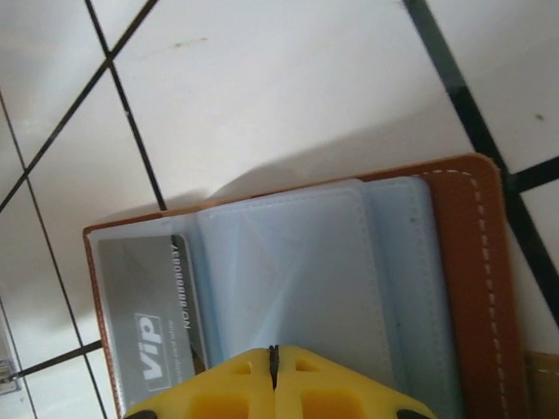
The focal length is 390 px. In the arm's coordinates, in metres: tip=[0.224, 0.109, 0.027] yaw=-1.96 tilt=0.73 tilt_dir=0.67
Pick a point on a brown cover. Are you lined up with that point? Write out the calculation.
Brown cover: pixel (465, 185)
Going straight down, the gripper lands at: (316, 343)
Gap right in the image ≈ 0.037 m
Gap up in the image ≈ 0.044 m
Image right, in the arm's axes = (cos(yaw), sin(yaw)) = (cos(-1.96), sin(-1.96)) = (-0.379, -0.925)
Image up, in the arm's axes = (-sin(yaw), cos(yaw)) = (0.925, -0.379)
Move = gap right * image right + gap up * image up = 0.037 * (-0.379, -0.925) + 0.044 * (0.925, -0.379) = (0.027, -0.051) m
Target = tip + move = (0.224, 0.109) + (0.027, -0.051) = (0.251, 0.058) m
Length of the move = sqrt(0.027^2 + (-0.051)^2) = 0.058 m
Lined up (within 0.02 m)? 0.058 >= 0.02, so no
